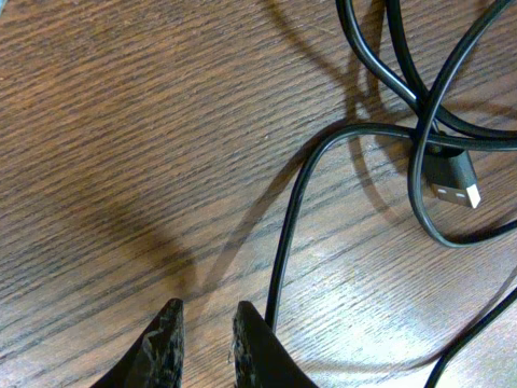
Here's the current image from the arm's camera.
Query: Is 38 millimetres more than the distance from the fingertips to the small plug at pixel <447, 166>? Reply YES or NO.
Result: NO
